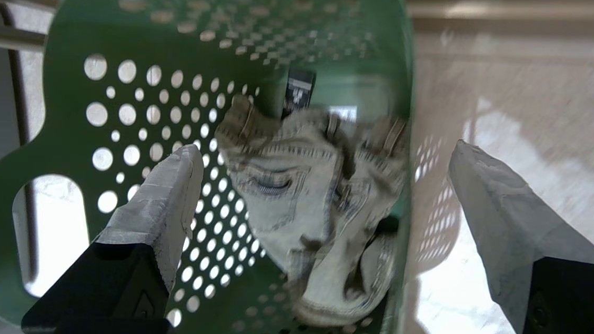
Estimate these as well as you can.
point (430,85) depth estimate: 44.6 centimeters.
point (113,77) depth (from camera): 30.3 centimeters.
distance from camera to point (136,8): 27.8 centimeters.
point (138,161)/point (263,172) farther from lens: Point (263,172).
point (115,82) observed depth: 30.5 centimeters.
